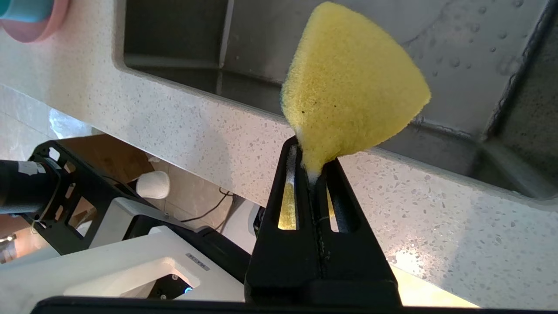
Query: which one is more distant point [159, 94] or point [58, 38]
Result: point [58, 38]
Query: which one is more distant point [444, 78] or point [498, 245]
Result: point [444, 78]
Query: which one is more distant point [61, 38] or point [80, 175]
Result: point [80, 175]
